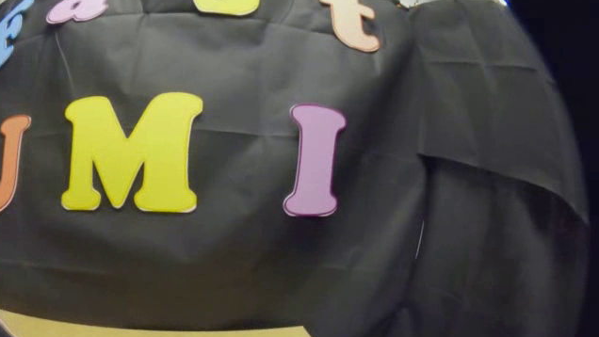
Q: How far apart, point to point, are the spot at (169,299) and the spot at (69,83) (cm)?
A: 69.5
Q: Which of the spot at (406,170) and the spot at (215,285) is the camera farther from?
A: spot at (406,170)
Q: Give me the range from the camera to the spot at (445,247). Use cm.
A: 89.3
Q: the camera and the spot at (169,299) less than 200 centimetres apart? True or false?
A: True.
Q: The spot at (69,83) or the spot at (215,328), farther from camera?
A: spot at (215,328)
